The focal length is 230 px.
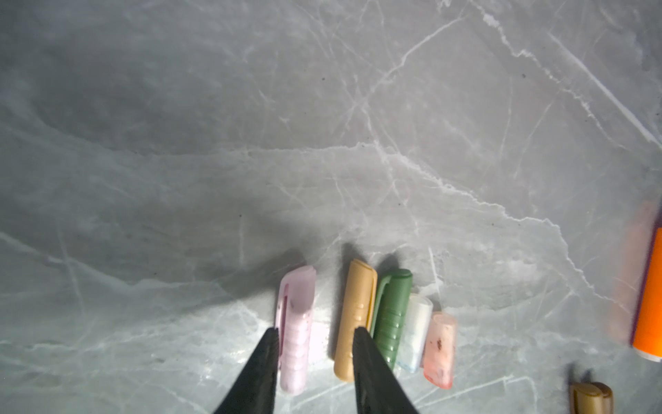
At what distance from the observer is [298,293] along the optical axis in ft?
0.363

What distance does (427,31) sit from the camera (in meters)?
0.120

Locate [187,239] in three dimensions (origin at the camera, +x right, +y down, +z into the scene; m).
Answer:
(-0.059, 0.013, 0.105)

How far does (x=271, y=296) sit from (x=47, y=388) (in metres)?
0.100

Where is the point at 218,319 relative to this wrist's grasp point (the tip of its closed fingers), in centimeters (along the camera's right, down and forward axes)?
(-4.7, -0.1, 1.8)

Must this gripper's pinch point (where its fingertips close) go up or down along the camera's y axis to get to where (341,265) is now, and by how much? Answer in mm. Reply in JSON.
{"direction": "up", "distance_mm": 23}

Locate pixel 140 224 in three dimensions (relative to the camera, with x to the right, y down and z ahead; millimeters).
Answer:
(-77, 6, 100)

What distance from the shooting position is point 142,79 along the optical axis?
0.310 feet

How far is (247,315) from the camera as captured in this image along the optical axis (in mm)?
115

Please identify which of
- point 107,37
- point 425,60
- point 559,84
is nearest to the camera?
point 107,37

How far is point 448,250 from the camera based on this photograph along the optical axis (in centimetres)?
13.9

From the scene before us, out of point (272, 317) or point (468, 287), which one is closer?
point (272, 317)

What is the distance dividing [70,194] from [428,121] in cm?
16.9

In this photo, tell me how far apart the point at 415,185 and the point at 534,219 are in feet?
0.308

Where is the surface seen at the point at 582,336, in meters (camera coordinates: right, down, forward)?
(0.203, 0.090, 0.176)

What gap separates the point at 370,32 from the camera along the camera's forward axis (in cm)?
11.3

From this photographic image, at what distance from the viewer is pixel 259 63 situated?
104 millimetres

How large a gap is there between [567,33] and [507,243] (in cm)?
12.4

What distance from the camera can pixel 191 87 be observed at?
0.324 feet

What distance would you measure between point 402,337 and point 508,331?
90mm

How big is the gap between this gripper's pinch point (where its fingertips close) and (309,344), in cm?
2.4

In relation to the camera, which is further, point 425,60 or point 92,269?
point 425,60

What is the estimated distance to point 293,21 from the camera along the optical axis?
0.105 m

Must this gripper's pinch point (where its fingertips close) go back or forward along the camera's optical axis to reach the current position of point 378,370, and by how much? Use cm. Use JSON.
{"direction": "back", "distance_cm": 2.4}

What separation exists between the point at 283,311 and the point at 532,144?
6.96 inches

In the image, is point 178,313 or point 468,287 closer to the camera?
point 178,313

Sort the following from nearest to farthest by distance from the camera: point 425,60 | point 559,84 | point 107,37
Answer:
point 107,37, point 425,60, point 559,84
